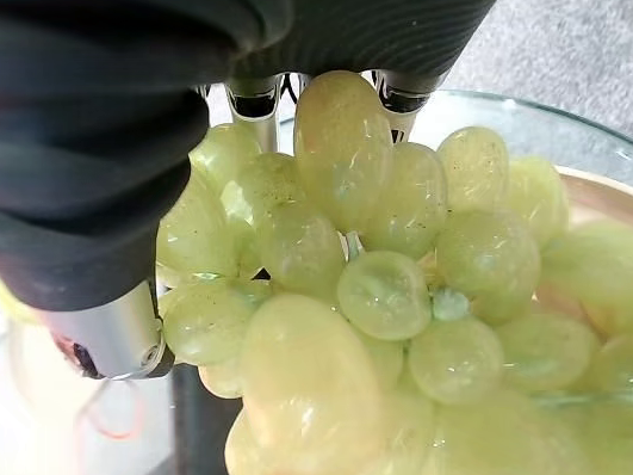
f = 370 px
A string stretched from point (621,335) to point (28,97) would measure 0.124 meters.
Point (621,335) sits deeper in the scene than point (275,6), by 0.035 meters.
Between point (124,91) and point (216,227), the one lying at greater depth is point (216,227).
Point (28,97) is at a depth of 0.042 meters.
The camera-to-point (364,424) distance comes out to 0.082 meters.
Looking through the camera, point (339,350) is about 0.086 meters away.
